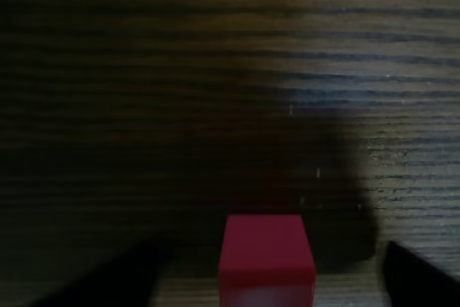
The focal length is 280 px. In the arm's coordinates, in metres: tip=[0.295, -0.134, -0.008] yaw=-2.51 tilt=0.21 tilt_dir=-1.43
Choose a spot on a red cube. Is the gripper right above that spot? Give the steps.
Red cube: at (266, 261)
Going straight down, the gripper lands at: (266, 248)
Offset right in the picture ≈ -0.001 m
Offset up in the picture ≈ 0.013 m (as if seen from straight overhead; perspective puts the point's pixel below the landing spot)
Picture right, in the arm's axes = (cos(yaw), sin(yaw)) = (cos(-2.51), sin(-2.51)) = (-0.807, -0.590)
Picture up, in the arm's axes = (-sin(yaw), cos(yaw)) = (0.590, -0.807)
Move = offset right × picture right + offset up × picture up = -0.001 × (-0.807, -0.590) + 0.013 × (0.590, -0.807) = (0.008, -0.010) m
Goal = tip + move = (0.295, -0.134) + (0.008, -0.010) = (0.303, -0.144) m
Length of the move = √(0.008² + (-0.010)²) = 0.013 m
Lined up (within 0.02 m)? 0.013 < 0.02, so yes
